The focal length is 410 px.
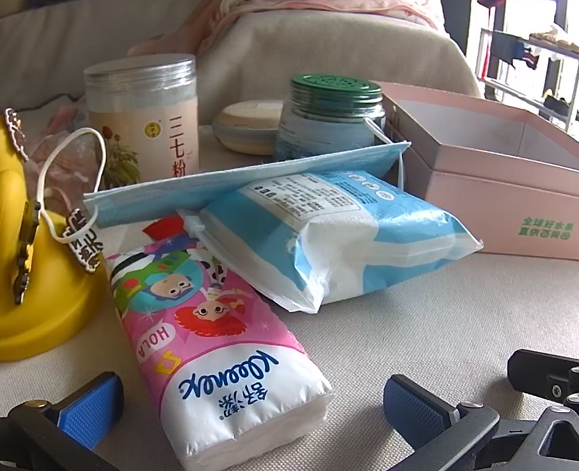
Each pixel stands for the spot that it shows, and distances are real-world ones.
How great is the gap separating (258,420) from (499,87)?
113.49 inches

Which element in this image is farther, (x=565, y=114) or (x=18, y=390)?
(x=565, y=114)

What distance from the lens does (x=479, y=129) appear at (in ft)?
1.310

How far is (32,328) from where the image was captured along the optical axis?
0.150m

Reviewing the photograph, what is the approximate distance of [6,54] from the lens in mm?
805

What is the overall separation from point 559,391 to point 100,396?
163 mm

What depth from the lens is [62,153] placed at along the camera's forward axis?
0.256 m

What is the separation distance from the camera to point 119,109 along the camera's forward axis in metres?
0.221

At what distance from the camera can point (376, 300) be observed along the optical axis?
0.669 feet

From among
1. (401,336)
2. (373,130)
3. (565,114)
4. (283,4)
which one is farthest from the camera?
(565,114)

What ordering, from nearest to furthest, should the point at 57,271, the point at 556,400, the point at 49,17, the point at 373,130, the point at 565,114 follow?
the point at 556,400, the point at 57,271, the point at 373,130, the point at 49,17, the point at 565,114

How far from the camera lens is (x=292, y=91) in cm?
27.2

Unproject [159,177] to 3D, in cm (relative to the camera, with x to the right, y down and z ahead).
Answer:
(-8.2, -3.8, 24.9)

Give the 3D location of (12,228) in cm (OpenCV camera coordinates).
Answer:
(-10.5, -0.5, 13.0)

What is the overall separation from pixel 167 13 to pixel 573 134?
2.045 meters

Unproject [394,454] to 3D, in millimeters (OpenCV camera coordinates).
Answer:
(40, 78, 130)

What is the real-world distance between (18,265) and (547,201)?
0.296 meters

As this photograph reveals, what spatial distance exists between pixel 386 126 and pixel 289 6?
8.22 inches

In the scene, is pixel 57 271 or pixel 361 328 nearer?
pixel 57 271

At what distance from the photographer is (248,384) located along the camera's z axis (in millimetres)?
121

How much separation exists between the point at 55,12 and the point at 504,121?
39.83 inches

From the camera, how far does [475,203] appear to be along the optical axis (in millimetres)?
231

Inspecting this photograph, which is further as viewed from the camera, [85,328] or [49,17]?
[49,17]
